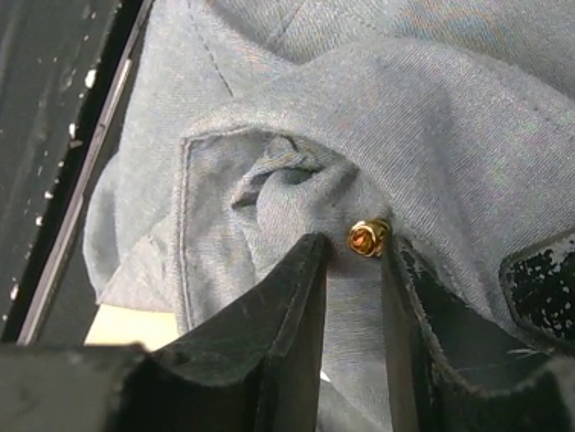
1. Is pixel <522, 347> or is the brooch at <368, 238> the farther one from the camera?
the brooch at <368, 238>
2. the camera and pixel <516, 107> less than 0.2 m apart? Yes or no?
yes
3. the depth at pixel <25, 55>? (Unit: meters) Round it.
0.25 m
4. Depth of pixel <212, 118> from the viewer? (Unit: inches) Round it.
6 in
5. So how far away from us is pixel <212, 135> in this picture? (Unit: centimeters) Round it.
16 cm
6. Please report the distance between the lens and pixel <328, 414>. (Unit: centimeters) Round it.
18 cm
